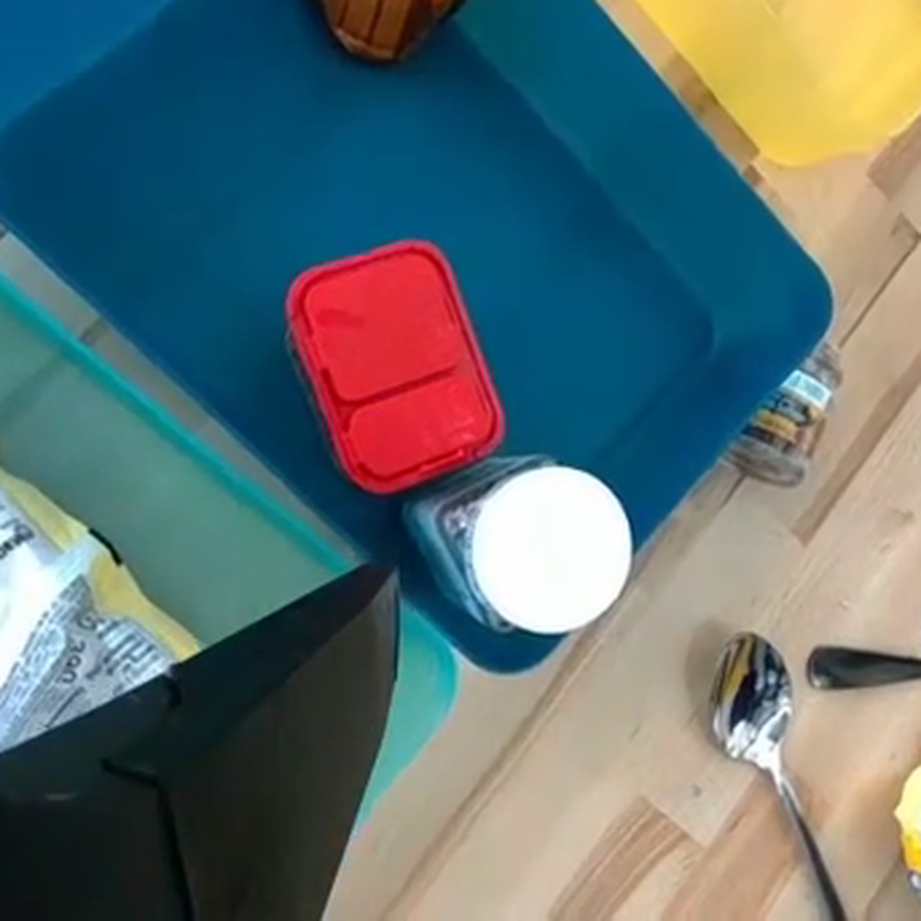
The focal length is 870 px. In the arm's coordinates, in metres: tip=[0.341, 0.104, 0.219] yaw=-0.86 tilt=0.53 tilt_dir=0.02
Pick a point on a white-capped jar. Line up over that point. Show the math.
White-capped jar: pixel (516, 527)
Spot straight below the gripper: (464, 541)
Error right in the picture ~ 0.012 m
Error up in the picture ~ 0.004 m
Picture right, in the arm's axes = (cos(yaw), sin(yaw)) = (cos(-0.86), sin(-0.86)) = (0.652, -0.758)
Picture up, in the arm's axes = (-sin(yaw), cos(yaw)) = (0.758, 0.652)
Move = error right * picture right + error up * picture up = 0.012 * (0.652, -0.758) + 0.004 * (0.758, 0.652) = (0.011, -0.006) m
New position = tip + move = (0.341, 0.104) + (0.011, -0.006) = (0.352, 0.098) m
Distance to move = sqrt(0.011**2 + (-0.006)**2) = 0.013 m
Lined up to begin with (within 0.02 m)? 0.013 < 0.02, so yes
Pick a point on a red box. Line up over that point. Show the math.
Red box: pixel (379, 328)
Spot straight below the gripper: (464, 541)
Error right in the picture ~ -0.021 m
Error up in the picture ~ 0.059 m
Picture right, in the arm's axes = (cos(yaw), sin(yaw)) = (cos(-0.86), sin(-0.86)) = (0.652, -0.758)
Picture up, in the arm's axes = (-sin(yaw), cos(yaw)) = (0.758, 0.652)
Move = error right * picture right + error up * picture up = -0.021 * (0.652, -0.758) + 0.059 * (0.758, 0.652) = (0.031, 0.054) m
New position = tip + move = (0.341, 0.104) + (0.031, 0.054) = (0.372, 0.158) m
Distance to move = sqrt(0.031**2 + 0.054**2) = 0.062 m
Lined up to begin with (within 0.02 m)? 0.062 >= 0.02, so no
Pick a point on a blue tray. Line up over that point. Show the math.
Blue tray: pixel (130, 89)
Spot straight below the gripper: (464, 541)
Error right in the picture ~ -0.099 m
Error up in the picture ~ 0.152 m
Picture right, in the arm's axes = (cos(yaw), sin(yaw)) = (cos(-0.86), sin(-0.86)) = (0.652, -0.758)
Picture up, in the arm's axes = (-sin(yaw), cos(yaw)) = (0.758, 0.652)
Move = error right * picture right + error up * picture up = -0.099 * (0.652, -0.758) + 0.152 * (0.758, 0.652) = (0.051, 0.174) m
New position = tip + move = (0.341, 0.104) + (0.051, 0.174) = (0.392, 0.278) m
Distance to move = sqrt(0.051**2 + 0.174**2) = 0.181 m
Lined up to begin with (within 0.02 m)? 0.181 >= 0.02, so no
